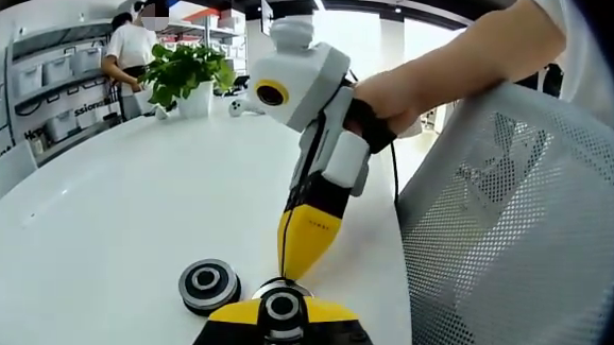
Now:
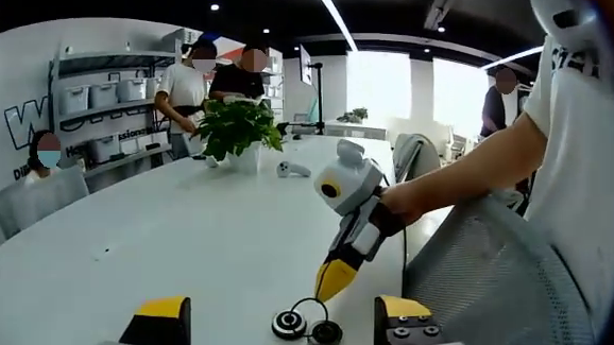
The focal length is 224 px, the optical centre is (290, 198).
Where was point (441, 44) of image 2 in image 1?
[413, 4]
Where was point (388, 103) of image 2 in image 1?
[356, 61]
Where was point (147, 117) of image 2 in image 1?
[104, 88]
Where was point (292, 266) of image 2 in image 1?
[230, 200]
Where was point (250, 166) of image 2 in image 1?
[200, 109]
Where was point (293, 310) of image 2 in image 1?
[216, 261]
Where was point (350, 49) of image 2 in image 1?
[316, 8]
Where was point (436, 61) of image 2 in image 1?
[407, 21]
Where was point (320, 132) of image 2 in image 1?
hidden
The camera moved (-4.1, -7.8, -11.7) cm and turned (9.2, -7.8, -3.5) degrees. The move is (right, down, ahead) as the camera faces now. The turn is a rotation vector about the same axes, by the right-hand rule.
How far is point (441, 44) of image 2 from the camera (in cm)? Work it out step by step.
Match in image 1: (413, 4)
Lens distortion: too large to triangulate
Estimated depth ≈ 327.6 cm
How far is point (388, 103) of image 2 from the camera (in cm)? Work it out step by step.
Match in image 1: (356, 61)
Lens distortion: too large to triangulate
Estimated depth ≈ 483.7 cm
